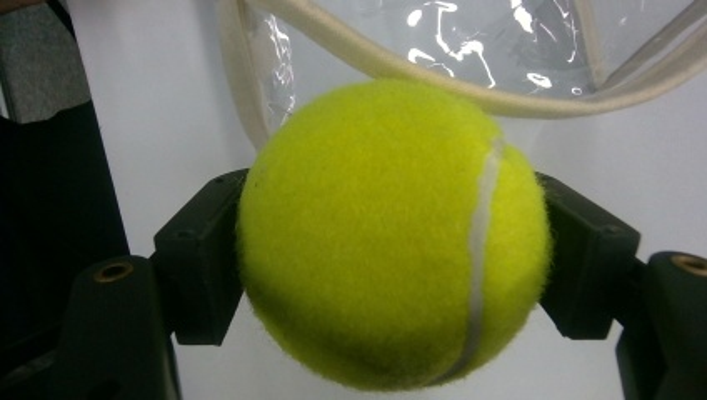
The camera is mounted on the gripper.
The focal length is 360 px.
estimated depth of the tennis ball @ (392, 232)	6.5 centimeters
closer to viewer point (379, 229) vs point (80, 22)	Point (379, 229)
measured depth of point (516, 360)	26.6 centimeters
